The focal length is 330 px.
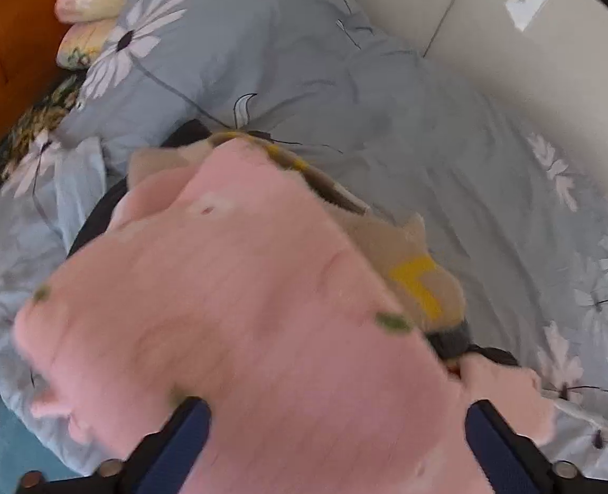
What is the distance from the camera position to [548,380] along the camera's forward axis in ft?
1.10

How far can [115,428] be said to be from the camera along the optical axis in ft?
0.41

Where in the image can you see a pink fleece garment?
(266,336)

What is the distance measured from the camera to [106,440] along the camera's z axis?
126mm

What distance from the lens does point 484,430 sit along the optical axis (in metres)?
0.08

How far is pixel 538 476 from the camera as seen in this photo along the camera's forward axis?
52 millimetres

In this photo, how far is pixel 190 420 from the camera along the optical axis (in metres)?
0.09

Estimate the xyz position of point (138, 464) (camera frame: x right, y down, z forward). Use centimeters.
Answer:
(-4.7, 5.6, 6.6)

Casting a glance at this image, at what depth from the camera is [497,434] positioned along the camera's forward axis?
76 millimetres

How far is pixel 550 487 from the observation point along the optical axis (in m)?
0.05
